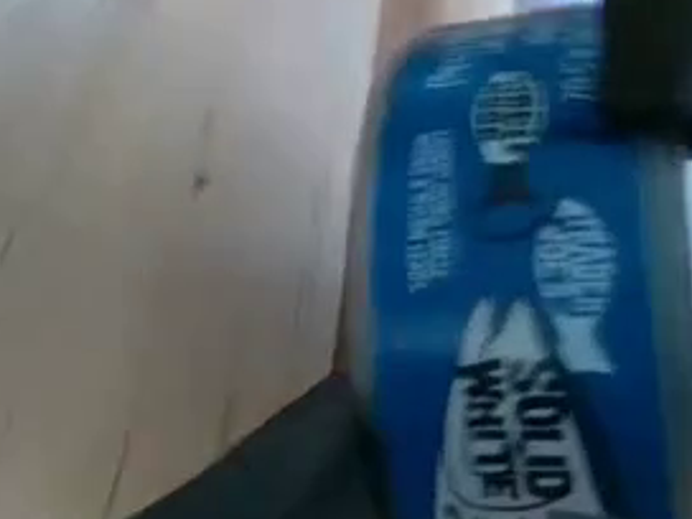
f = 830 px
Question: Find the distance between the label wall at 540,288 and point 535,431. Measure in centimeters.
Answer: 1.3 cm

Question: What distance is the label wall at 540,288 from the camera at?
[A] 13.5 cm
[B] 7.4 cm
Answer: [B] 7.4 cm

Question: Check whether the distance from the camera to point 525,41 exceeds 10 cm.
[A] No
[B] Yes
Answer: [A] No

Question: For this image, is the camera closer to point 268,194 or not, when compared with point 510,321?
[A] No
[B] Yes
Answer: [A] No

